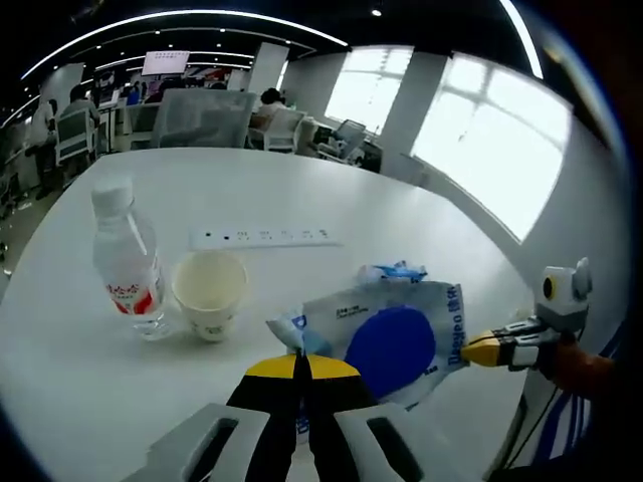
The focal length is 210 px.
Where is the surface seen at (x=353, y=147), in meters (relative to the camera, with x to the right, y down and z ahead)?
(0.431, -1.152, 2.077)

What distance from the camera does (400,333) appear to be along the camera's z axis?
0.481 ft

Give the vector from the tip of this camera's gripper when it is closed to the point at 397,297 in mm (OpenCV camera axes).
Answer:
(69, -15, 33)

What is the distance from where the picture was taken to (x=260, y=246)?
35.0 cm

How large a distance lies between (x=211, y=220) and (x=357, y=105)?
342.8cm

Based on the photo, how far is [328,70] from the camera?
9.793ft

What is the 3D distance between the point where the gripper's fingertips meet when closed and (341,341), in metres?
0.024

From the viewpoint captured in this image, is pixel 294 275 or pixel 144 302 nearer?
pixel 144 302

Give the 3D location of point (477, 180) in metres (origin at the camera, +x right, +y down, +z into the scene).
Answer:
(1.637, -0.729, 1.556)

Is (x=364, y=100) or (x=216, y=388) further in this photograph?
(x=364, y=100)

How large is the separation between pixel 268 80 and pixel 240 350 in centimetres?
531.9

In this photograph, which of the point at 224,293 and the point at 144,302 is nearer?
the point at 144,302

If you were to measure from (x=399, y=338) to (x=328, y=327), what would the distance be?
2.40 inches

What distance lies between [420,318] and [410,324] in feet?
0.042

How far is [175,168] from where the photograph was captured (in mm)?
499

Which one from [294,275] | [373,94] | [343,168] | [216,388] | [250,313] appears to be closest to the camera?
[216,388]

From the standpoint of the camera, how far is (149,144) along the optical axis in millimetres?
689

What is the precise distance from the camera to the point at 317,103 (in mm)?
3451

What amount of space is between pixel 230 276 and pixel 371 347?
149 mm

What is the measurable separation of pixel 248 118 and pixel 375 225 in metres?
0.718

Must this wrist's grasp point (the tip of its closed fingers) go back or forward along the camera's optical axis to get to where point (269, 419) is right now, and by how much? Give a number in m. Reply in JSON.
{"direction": "back", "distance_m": 0.073}

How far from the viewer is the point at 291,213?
1.471 ft

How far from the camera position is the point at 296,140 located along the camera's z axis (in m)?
2.276

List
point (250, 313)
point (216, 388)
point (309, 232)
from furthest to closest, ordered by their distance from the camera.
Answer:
1. point (309, 232)
2. point (250, 313)
3. point (216, 388)

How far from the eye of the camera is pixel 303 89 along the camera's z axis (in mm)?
3713

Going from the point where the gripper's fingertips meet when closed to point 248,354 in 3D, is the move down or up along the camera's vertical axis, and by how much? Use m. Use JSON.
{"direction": "down", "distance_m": 0.065}

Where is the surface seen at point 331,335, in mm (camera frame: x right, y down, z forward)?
(12, 54, 132)
